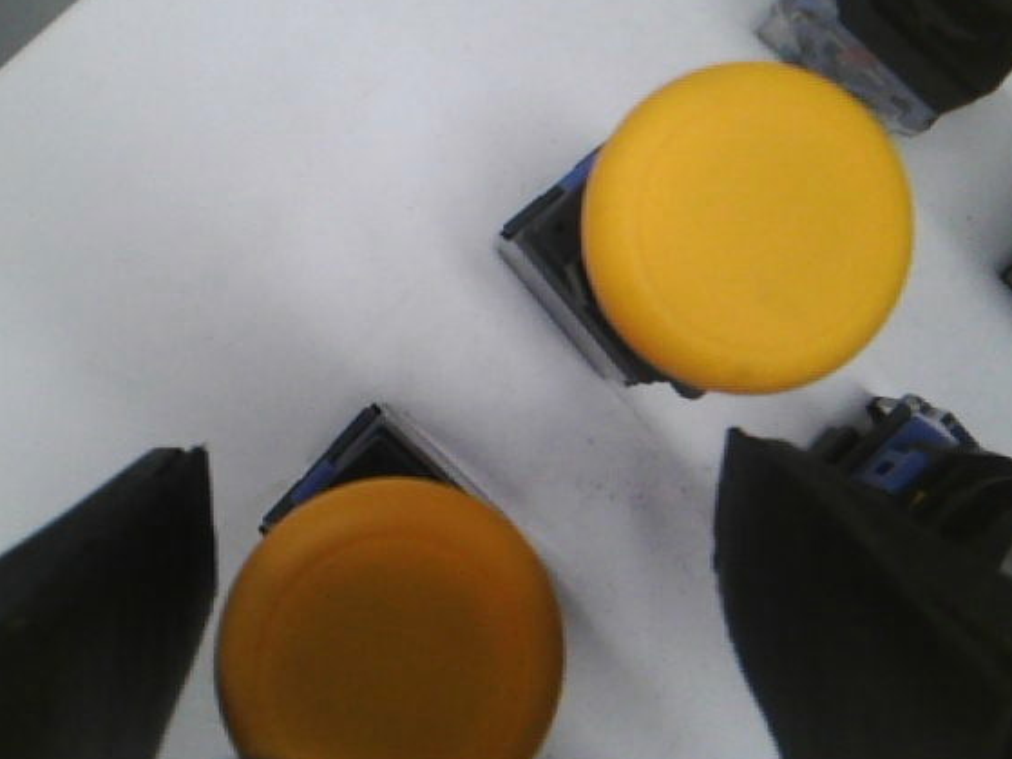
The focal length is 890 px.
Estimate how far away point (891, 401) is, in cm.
17.7
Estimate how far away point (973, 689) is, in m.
0.068
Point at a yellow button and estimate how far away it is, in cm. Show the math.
Location: (746, 223)
Opposite edges: (583, 228), (911, 228)
Size in the image = 911 - 583 = 328 px
Real size ≈ 3.7 cm
Depth = focal length * real size / size in the image = 890 * 3.7 / 328 = 10.0 cm
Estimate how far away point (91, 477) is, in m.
0.168
